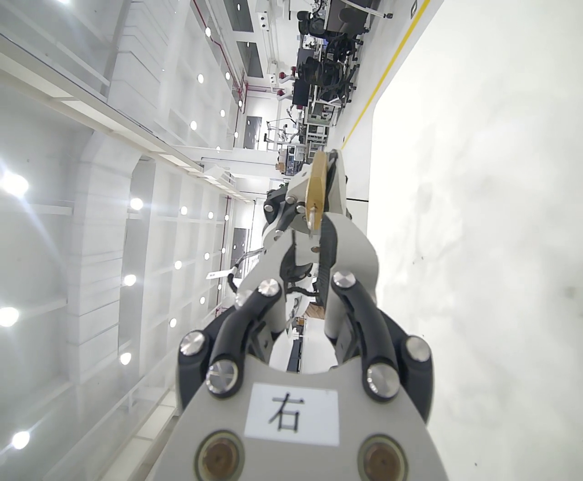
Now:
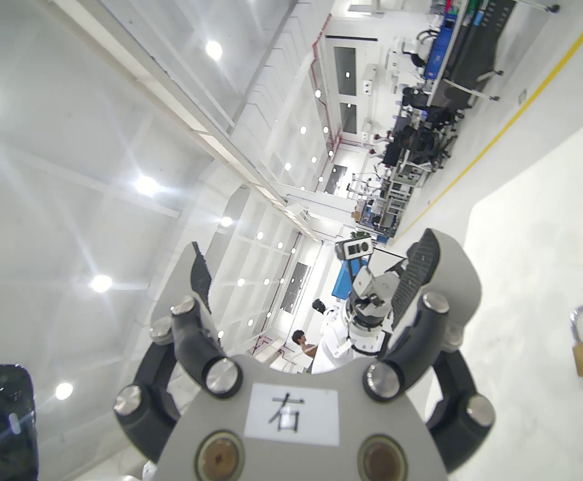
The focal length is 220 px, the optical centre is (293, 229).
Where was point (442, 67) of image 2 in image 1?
out of view
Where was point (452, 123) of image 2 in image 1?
[353, 51]
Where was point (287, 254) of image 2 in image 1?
[221, 222]
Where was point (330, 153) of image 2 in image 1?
[240, 103]
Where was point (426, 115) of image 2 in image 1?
[326, 44]
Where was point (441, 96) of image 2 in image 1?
[337, 19]
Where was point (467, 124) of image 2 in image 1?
[366, 49]
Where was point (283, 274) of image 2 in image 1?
[223, 243]
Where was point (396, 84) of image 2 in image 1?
[289, 9]
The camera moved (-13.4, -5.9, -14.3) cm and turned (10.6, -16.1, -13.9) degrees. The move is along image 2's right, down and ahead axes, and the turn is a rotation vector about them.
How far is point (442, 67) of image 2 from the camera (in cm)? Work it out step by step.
Same point in image 1: out of view, so can't triangulate
Depth: about 221.7 cm
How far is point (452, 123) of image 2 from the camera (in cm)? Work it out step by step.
Same point in image 1: (353, 51)
Lens distortion: small
Corrected for the turn = (353, 51) rotated by (-10.6, 16.1, 13.9) degrees = (454, 117)
Disparity in y = 117 - 123 = -6 px, too small to triangulate
Depth: about 374.1 cm
